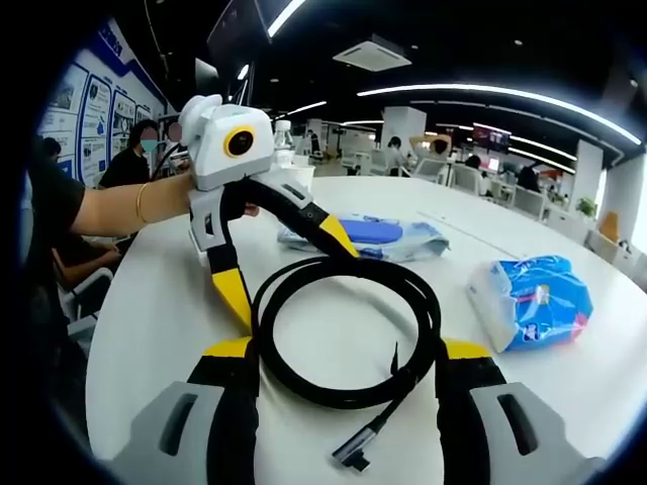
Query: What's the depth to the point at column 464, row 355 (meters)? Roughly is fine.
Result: Estimated at 0.08 m.
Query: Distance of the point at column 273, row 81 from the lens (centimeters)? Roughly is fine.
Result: It's roughly 369 cm from the lens.
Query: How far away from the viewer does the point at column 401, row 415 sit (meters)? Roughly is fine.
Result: About 0.09 m from the camera.
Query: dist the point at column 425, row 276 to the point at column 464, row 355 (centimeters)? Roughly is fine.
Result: About 15 cm apart.
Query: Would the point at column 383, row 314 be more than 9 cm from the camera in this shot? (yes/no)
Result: Yes
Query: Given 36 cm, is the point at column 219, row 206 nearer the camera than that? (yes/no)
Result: Yes
